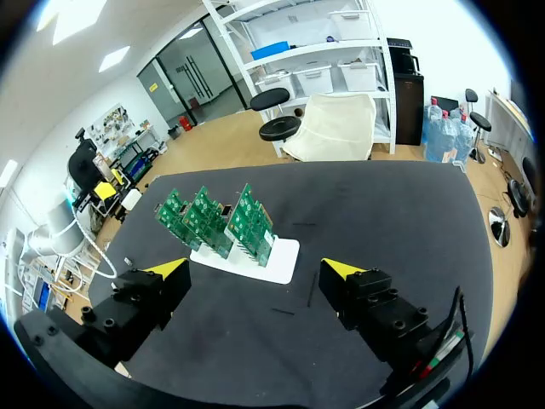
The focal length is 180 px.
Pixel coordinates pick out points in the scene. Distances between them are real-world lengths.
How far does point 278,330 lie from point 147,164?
409.7cm

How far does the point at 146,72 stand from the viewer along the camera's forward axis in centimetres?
278.0

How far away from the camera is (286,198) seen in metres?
0.379

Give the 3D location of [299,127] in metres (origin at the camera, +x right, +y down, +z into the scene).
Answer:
(0.244, -0.472, 1.097)

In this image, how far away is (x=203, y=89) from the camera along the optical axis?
310.3 centimetres

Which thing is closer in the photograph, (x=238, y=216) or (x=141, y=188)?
(x=238, y=216)

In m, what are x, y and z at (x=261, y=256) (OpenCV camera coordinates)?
(0.000, 0.082, 0.248)

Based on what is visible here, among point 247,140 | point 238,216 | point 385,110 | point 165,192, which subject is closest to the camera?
point 238,216

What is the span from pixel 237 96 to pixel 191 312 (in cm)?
366.2

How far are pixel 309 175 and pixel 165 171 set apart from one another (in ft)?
10.061

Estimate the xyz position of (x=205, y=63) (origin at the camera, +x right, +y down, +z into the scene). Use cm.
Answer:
(-108.3, -261.8, 261.0)

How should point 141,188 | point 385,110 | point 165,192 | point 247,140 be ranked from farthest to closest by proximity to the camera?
point 141,188 > point 247,140 > point 385,110 > point 165,192

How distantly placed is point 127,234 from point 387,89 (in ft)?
5.834

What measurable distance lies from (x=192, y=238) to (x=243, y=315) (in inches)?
6.65

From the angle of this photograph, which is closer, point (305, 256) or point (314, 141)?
point (305, 256)

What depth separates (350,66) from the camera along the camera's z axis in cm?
87.8

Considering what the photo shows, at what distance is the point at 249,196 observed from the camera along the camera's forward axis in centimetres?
21.7

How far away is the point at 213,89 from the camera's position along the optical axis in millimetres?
3086

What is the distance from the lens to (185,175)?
2.153 feet

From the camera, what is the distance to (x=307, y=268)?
0.260 m

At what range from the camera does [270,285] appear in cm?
26.5

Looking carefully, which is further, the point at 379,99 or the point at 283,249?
the point at 379,99

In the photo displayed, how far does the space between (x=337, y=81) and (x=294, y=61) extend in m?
0.495
